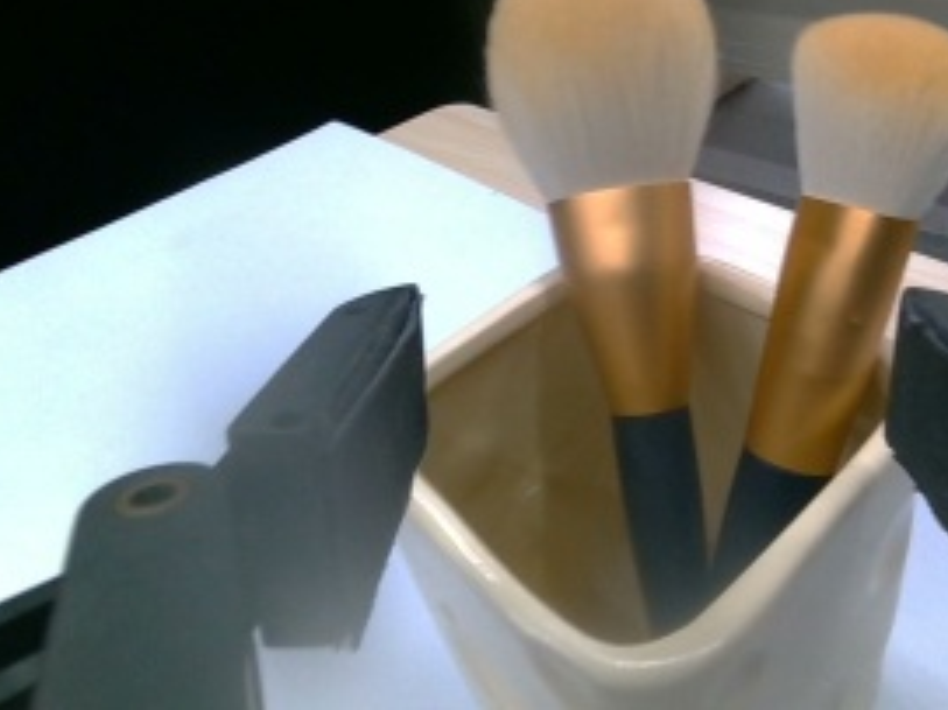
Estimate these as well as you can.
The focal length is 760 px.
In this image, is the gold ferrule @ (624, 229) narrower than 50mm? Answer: Yes
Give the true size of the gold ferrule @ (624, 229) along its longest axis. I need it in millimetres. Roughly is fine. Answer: 43mm
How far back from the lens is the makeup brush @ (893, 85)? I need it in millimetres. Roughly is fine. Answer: 114mm
